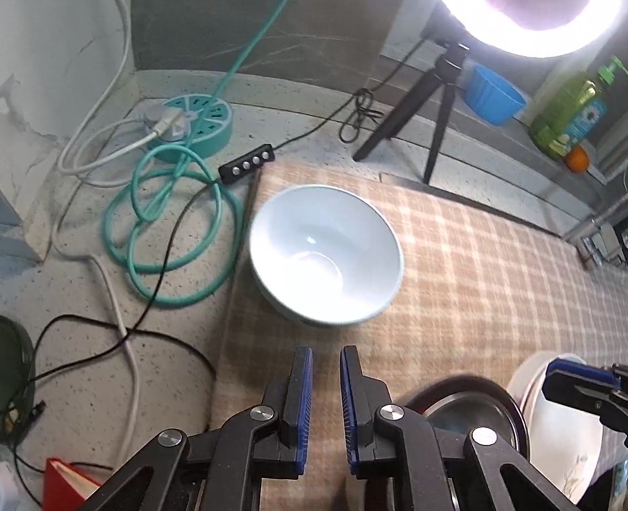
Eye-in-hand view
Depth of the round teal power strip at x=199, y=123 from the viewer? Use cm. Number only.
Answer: 29.9
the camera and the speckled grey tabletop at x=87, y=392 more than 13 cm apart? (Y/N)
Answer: Y.
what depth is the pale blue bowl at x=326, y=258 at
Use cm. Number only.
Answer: 24.5
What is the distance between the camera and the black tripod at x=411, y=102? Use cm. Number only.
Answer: 31.0
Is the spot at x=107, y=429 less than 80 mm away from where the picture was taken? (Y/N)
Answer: N.
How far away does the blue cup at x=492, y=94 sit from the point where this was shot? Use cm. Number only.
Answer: 36.6
